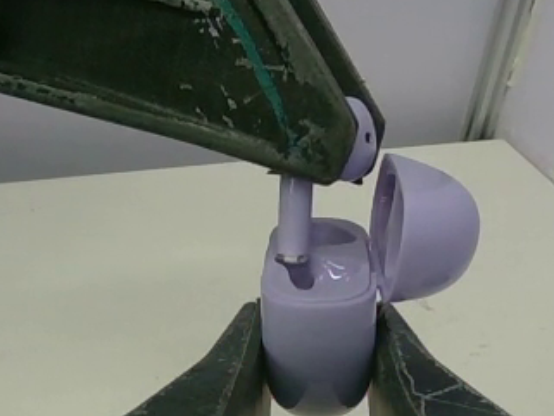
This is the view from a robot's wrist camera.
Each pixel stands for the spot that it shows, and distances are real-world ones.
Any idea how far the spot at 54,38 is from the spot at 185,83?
Around 1.0 inches.
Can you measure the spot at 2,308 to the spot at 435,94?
Around 22.9 inches.
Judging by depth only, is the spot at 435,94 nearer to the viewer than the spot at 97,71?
Nope.
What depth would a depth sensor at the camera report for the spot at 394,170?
Around 4.8 inches.
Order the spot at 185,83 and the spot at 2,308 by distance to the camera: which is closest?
The spot at 185,83.
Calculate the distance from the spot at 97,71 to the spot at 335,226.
Around 2.1 inches.
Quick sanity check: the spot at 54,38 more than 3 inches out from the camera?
Yep.
